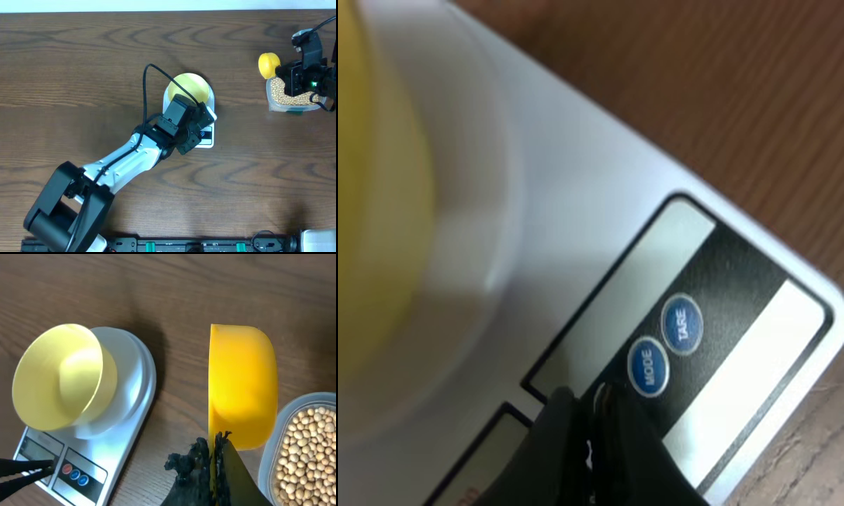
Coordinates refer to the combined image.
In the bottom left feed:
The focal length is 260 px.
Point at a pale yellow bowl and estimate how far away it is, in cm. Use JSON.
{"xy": [59, 376], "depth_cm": 32.7}
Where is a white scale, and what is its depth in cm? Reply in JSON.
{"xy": [131, 379], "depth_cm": 30.0}
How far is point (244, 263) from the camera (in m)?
0.35
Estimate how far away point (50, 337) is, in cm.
30.6
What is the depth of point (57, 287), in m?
0.44
